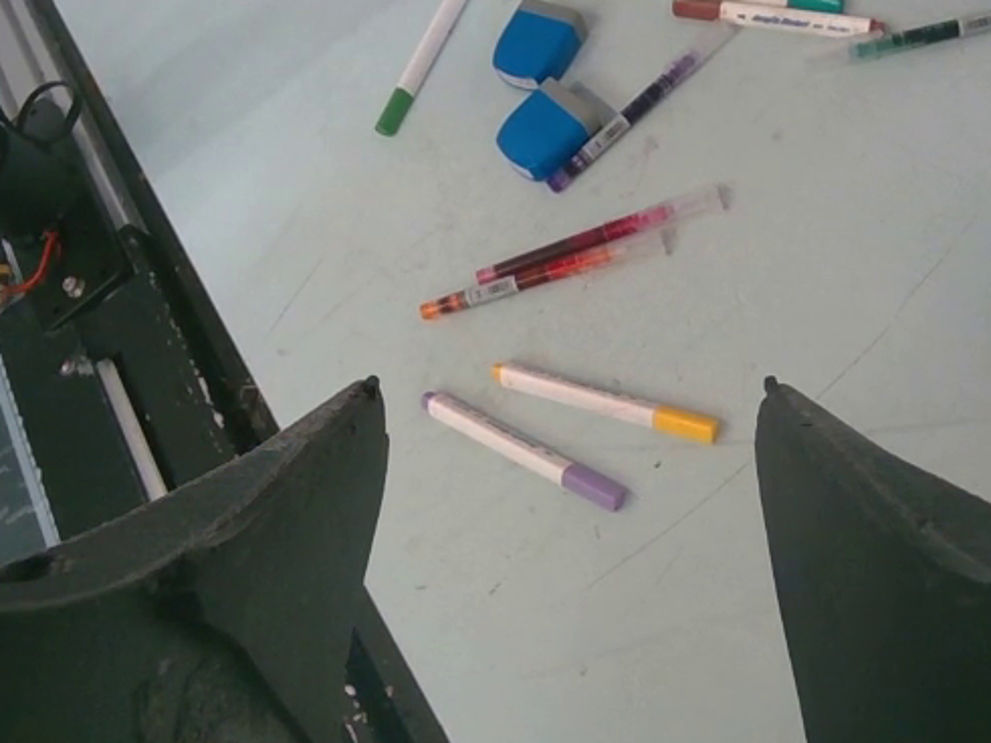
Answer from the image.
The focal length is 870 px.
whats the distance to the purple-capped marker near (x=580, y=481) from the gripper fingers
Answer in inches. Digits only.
11.3
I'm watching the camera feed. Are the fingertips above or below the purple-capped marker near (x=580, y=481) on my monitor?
above
